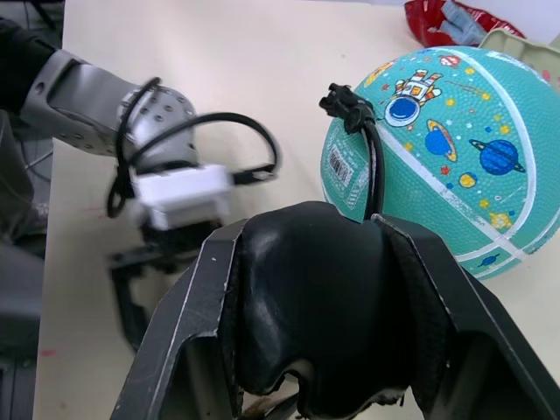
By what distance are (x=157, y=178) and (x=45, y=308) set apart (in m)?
0.133

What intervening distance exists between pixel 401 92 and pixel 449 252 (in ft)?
0.540

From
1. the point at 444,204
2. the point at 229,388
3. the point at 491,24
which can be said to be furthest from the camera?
the point at 491,24

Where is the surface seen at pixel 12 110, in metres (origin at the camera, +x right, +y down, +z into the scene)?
(-0.197, -0.069, 0.248)

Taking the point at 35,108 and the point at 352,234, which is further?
the point at 35,108

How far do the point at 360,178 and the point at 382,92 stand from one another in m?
0.056

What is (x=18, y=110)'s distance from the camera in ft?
0.811

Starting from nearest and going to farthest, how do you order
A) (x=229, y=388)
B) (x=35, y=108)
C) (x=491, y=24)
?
(x=229, y=388)
(x=35, y=108)
(x=491, y=24)

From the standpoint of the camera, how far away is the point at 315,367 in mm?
63

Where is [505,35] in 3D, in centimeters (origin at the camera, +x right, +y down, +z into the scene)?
(27.4, -20.8, 41.5)

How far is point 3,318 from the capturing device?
1.192 ft

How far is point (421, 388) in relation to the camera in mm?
66

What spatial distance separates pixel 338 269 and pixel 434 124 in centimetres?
15.4

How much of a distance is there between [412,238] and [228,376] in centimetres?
4.6

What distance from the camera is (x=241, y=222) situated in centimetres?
8.8

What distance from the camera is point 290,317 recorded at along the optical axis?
6.6 cm

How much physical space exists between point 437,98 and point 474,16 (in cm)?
64.1

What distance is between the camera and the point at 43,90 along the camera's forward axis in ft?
0.801

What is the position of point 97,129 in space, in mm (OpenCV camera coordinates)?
(-142, -59, 262)

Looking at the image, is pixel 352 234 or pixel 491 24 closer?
pixel 352 234

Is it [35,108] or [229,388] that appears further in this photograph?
[35,108]

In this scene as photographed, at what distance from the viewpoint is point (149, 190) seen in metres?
0.185

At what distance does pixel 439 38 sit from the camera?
587 mm
